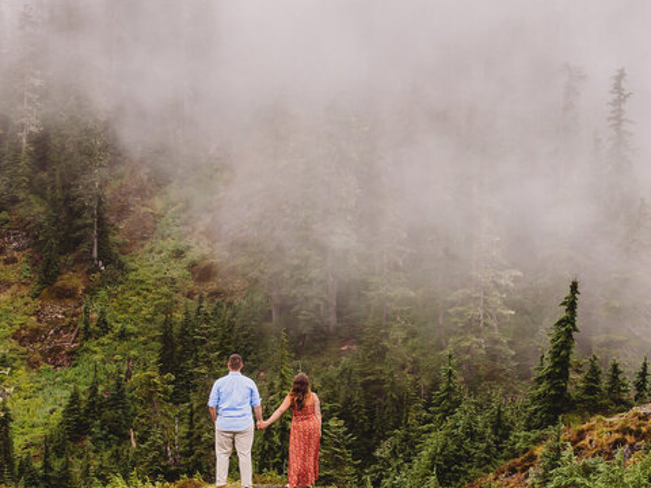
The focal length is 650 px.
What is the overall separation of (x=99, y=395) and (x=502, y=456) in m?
44.2

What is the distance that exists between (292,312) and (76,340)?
24.9m

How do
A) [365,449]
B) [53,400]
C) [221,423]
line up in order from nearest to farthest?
1. [221,423]
2. [365,449]
3. [53,400]

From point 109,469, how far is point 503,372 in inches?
1579

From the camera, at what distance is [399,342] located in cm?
7201

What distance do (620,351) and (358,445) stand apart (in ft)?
116

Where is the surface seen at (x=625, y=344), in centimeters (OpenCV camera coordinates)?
(3325, 1139, 7156)

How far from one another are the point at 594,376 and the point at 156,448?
112ft

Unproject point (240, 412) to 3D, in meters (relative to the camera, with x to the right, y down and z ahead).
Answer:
(-1.68, 3.39, 12.79)

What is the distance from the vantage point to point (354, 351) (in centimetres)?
7235

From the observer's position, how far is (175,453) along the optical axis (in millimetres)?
53992

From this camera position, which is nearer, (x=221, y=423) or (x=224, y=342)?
(x=221, y=423)

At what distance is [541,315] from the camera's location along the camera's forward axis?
75.9 meters

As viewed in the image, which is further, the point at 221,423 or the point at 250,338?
the point at 250,338

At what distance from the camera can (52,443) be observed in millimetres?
54512

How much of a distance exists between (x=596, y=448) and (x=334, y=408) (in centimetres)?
3214

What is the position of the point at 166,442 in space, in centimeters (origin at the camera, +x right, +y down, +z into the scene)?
(-1329, 1672, 5368)

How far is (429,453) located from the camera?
30.4m

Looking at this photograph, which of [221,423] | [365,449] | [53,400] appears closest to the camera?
[221,423]

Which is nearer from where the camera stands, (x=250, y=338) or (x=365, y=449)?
(x=365, y=449)

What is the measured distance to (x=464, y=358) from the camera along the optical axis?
2742 inches

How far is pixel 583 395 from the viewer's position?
34.1 metres

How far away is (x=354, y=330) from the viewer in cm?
7709
